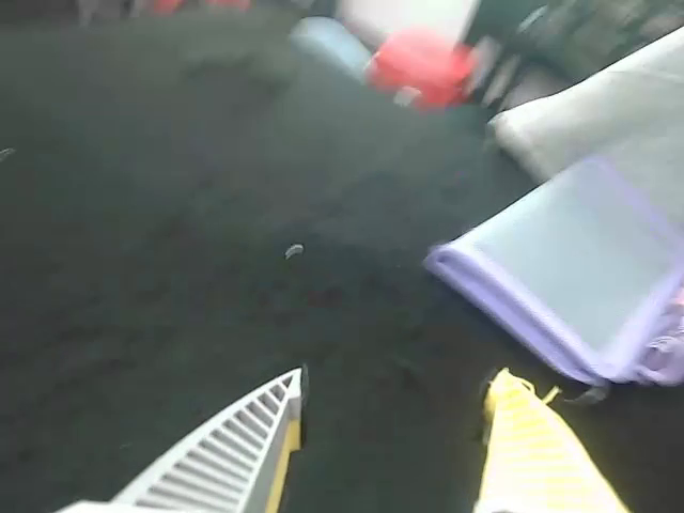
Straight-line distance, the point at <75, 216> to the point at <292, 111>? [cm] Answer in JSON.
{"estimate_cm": 17.5}
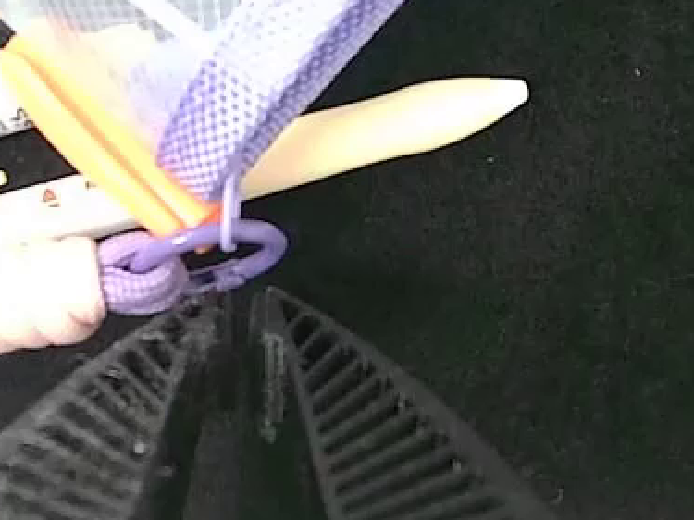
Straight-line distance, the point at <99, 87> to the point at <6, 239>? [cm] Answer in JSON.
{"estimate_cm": 2.8}
